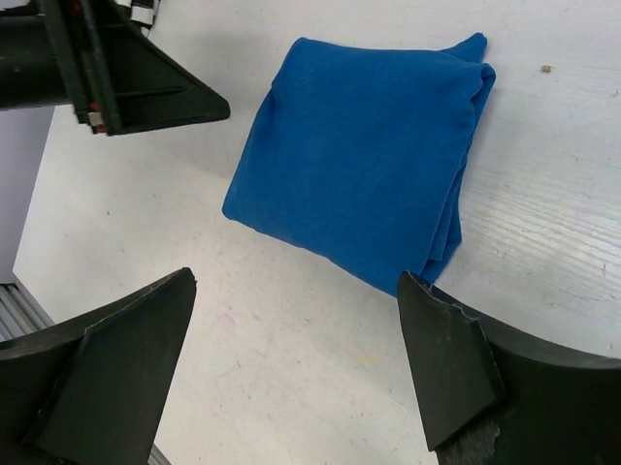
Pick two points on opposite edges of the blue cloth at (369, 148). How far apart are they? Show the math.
Actual span ≈ 16.3 cm
Opposite edges: (328, 258), (406, 50)
Span in pixels = √((406 - 328)² + (258 - 50)²) = 222 px
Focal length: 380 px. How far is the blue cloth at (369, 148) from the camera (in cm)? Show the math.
Depth = focal length · actual span / span in pixels = 380 · 16.3 / 222 = 27.9 cm
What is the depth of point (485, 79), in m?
0.251
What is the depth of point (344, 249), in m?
0.285
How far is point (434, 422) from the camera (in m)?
0.107
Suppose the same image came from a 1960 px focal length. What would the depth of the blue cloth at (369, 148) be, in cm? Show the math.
Depth = focal length · actual span / span in pixels = 1960 · 16.3 / 222 = 143.9 cm
